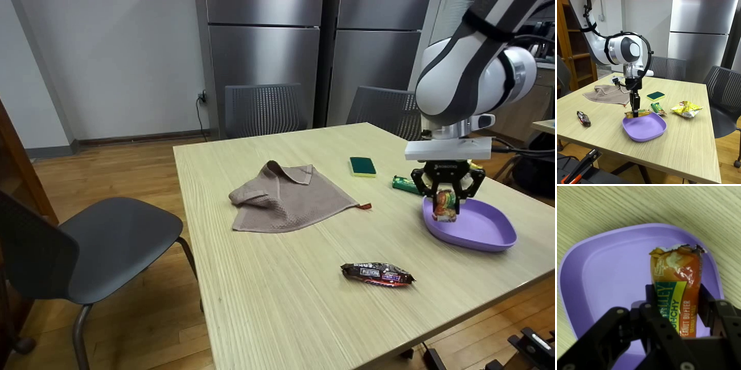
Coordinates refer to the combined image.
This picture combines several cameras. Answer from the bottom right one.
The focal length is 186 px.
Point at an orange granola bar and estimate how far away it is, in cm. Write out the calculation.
Location: (675, 265)
Edge pixels: (654, 286), (698, 291)
Apparent size = √((698 - 654)² + (291 - 286)²) = 44 px
Physical size ≈ 3.5 cm
Distance from the camera = focal length × physical size / apparent size = 186 × 3.5 / 44 = 14.8 cm
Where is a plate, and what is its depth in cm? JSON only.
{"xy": [613, 270], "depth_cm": 23.1}
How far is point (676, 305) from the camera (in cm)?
15.0
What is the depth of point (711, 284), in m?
0.199
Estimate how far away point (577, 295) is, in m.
0.245
